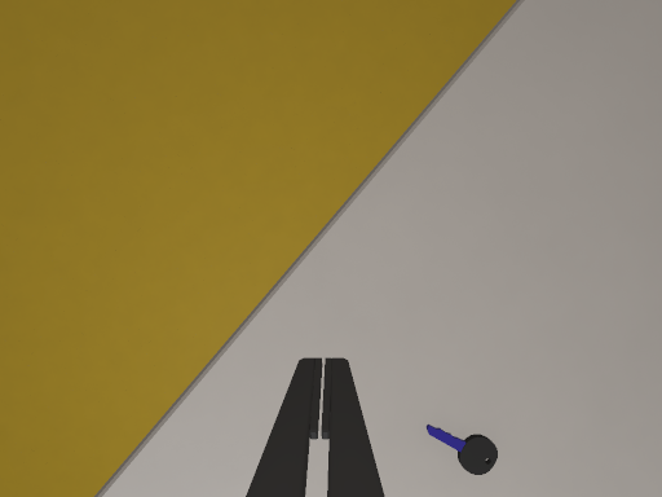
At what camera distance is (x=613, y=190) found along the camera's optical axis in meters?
0.242

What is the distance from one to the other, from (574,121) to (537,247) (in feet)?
0.271

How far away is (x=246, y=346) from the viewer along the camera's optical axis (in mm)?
226

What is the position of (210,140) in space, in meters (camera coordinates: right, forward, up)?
(-0.346, 1.079, 0.309)

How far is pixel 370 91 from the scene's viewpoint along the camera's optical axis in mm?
1115

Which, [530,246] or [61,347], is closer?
[530,246]

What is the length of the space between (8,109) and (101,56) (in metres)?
0.287

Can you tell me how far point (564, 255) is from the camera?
0.793ft

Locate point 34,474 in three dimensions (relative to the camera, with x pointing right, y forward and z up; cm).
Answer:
(-85.6, 108.8, -65.1)

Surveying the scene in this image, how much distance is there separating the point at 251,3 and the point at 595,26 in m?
1.074

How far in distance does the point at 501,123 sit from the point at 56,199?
1194 mm

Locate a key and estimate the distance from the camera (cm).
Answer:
(469, 449), 24.0 cm

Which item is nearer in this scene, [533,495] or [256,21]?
[533,495]

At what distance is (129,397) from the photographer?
3.613ft

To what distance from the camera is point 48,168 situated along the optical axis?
3.420 ft

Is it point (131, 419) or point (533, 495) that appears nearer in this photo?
point (533, 495)

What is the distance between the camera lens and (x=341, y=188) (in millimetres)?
1124

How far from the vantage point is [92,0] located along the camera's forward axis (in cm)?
102.7
